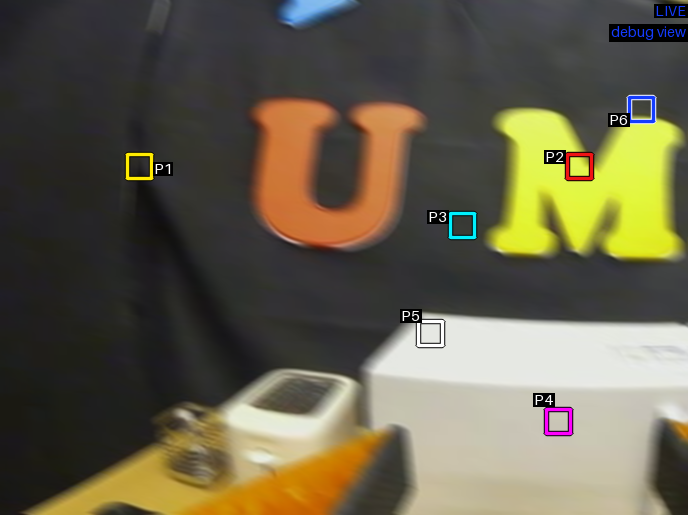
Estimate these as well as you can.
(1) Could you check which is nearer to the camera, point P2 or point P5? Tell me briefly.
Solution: Looking at point P2 and point P5, the camera sits closer to point P5.
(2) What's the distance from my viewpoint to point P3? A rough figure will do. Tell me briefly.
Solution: From the lens, point P3 is about 85 cm away.
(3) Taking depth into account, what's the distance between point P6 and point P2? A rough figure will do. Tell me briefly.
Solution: Straight-line distance, point P6 to point P2: 17 cm.
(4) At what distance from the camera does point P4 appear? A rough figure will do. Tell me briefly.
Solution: Point P4 sits 43 cm from the camera.
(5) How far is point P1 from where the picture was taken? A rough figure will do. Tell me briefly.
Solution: The distance between the lens and point P1 is 92 cm.
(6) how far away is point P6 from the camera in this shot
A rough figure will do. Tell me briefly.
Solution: Point P6 is at a depth of 76 cm.
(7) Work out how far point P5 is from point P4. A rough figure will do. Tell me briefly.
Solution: The distance from point P5 to point P4 is 23 cm.
